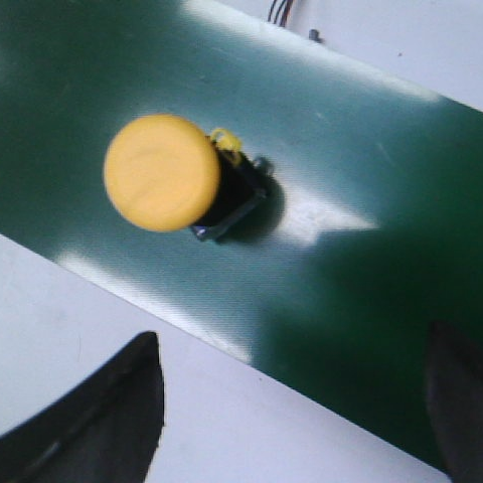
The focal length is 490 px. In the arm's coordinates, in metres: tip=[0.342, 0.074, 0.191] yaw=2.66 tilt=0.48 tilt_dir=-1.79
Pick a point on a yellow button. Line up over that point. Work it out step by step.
Yellow button: at (162, 173)
Where the gripper would land: (327, 324)
Error right in the picture ~ -0.043 m
Error up in the picture ~ 0.053 m
Picture right, in the arm's axes = (cos(yaw), sin(yaw)) = (cos(2.66), sin(2.66)) = (-0.886, 0.463)
Picture up, in the arm's axes = (-sin(yaw), cos(yaw)) = (-0.463, -0.886)
Move = error right * picture right + error up * picture up = -0.043 * (-0.886, 0.463) + 0.053 * (-0.463, -0.886) = (0.014, -0.067) m
Goal = tip + move = (0.342, 0.074) + (0.014, -0.067) = (0.356, 0.007) m
Length of the move = sqrt(0.014**2 + (-0.067)**2) = 0.068 m
Already lined up (within 0.02 m)? 0.068 >= 0.02, so no
